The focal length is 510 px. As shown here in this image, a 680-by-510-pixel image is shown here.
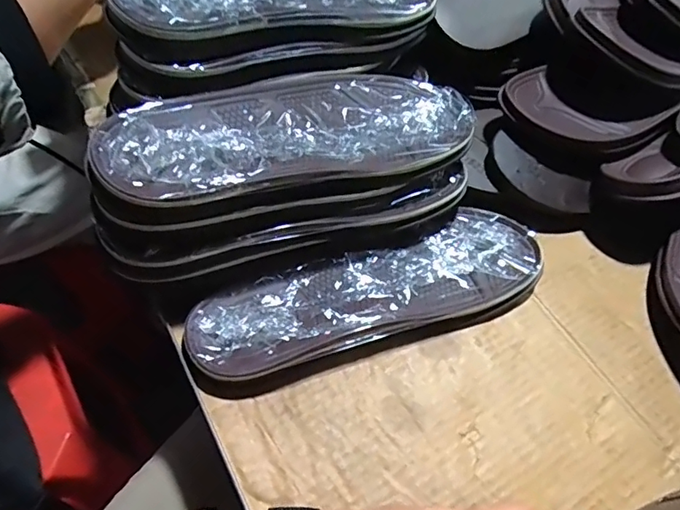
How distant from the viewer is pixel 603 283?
411 millimetres

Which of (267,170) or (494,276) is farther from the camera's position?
(494,276)

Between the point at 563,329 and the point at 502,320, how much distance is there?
0.151 feet

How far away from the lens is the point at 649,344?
1.241 ft

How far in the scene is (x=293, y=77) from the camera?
0.386m

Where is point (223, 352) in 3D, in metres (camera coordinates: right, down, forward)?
(-0.075, 0.063, 0.326)

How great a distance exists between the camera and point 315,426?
327 mm

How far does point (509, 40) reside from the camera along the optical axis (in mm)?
477

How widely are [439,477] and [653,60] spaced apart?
1.304 ft

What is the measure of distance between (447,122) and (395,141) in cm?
4.6

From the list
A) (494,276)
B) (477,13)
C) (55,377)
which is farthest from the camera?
(55,377)

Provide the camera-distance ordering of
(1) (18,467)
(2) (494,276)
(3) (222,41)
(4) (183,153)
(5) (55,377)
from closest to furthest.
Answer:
(4) (183,153) < (3) (222,41) < (2) (494,276) < (1) (18,467) < (5) (55,377)

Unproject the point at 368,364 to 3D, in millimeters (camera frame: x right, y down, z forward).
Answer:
(20, 77, 354)

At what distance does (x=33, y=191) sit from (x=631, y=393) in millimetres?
665

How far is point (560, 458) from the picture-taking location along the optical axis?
0.326m

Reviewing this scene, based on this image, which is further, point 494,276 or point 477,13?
point 477,13

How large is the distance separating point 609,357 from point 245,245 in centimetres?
27.5

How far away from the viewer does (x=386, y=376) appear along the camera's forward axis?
348 millimetres

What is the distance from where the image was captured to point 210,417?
31.9cm

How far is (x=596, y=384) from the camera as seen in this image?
1.175 ft

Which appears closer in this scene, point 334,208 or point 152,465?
point 334,208

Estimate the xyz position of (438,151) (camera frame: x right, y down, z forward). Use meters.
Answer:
(0.074, -0.078, 0.380)

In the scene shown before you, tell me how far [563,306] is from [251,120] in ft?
0.895
